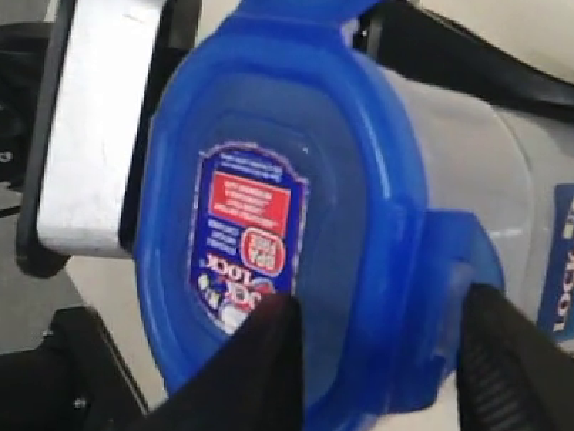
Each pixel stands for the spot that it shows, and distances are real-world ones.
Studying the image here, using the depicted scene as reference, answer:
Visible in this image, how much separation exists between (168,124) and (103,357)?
1.352 feet

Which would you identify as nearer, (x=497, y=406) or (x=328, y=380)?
(x=497, y=406)

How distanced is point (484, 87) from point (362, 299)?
0.078m

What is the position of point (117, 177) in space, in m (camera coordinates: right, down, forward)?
(-0.046, -0.011, 0.198)

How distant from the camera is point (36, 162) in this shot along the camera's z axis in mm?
207

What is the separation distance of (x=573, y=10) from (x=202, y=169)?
0.183 metres

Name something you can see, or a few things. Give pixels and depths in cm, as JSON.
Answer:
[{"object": "lid", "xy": [261, 209], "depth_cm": 12.3}]

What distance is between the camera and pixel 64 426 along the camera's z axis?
518 mm

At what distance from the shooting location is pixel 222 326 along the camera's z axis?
133mm

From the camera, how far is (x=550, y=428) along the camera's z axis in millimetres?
72

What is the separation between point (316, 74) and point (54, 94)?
11.6cm

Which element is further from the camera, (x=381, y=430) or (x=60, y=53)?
(x=381, y=430)

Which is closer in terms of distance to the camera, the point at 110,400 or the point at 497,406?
the point at 497,406

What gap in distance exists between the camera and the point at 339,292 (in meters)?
0.109

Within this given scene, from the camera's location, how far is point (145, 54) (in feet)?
0.641

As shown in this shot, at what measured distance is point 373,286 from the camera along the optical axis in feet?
0.342

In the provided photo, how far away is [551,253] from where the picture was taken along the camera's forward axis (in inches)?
5.79

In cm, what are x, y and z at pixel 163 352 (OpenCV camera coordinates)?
(-2.4, 2.7, 14.3)
